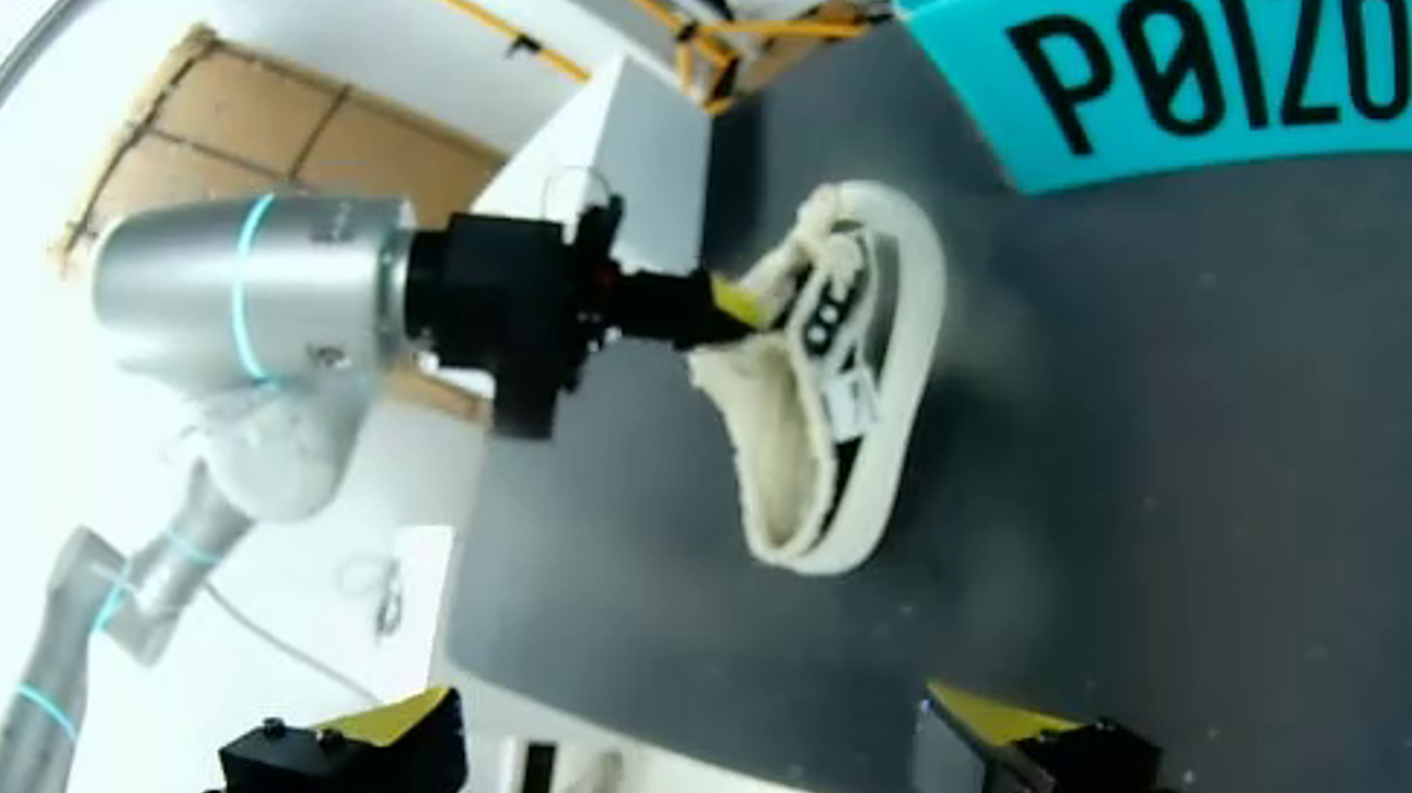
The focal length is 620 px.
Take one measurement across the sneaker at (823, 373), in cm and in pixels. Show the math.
True size ≈ 12.1 cm
Opposite edges: (722, 346), (918, 400)
Size in the image = √((918 - 722)² + (400 - 346)²) = 203 px
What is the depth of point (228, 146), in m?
1.088
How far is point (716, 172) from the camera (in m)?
0.610
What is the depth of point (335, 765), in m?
0.066
